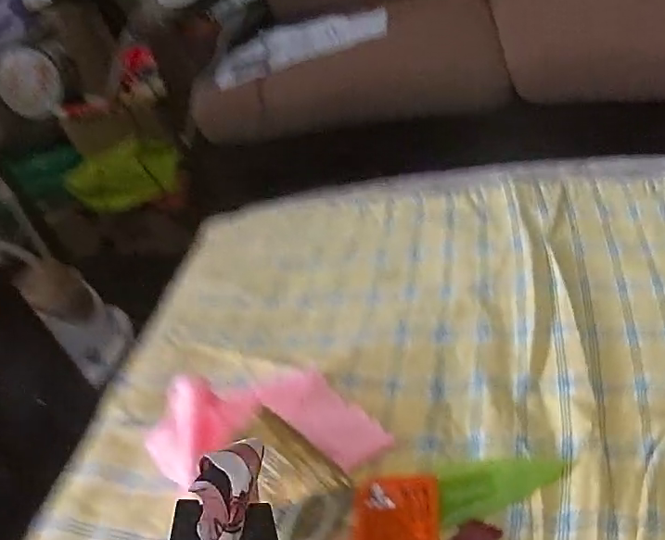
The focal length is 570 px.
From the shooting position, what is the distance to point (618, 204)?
0.446m

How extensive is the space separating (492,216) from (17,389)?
0.742m

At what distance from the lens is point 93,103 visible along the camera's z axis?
1281 millimetres

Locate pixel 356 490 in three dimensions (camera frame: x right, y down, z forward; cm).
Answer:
(1.5, 11.4, 28.3)

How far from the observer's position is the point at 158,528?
32.6 cm

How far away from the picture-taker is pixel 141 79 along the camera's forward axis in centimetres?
123.3

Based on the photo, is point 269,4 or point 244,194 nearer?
point 244,194

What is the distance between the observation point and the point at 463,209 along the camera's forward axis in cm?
49.2

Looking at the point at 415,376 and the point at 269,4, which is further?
the point at 269,4

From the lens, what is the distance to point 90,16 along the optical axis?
150.2 cm

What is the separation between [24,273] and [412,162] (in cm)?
80.6

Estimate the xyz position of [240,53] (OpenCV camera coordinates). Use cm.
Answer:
(-17.7, -47.1, 116.0)

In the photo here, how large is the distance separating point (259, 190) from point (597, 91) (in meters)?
0.665

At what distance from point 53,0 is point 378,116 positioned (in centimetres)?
108.7

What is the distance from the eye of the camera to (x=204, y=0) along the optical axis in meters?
1.132

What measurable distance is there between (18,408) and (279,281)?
1.871 feet

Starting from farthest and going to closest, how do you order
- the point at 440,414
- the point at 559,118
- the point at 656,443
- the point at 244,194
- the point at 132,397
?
the point at 244,194
the point at 559,118
the point at 132,397
the point at 440,414
the point at 656,443

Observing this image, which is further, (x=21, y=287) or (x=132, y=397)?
(x=21, y=287)

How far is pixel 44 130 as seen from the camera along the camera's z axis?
149.7cm

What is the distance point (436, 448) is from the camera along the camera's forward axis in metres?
0.309

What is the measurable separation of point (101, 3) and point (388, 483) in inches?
67.44

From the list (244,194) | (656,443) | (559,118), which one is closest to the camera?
(656,443)

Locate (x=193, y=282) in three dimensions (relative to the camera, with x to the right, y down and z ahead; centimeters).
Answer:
(-13.2, 1.0, 53.7)
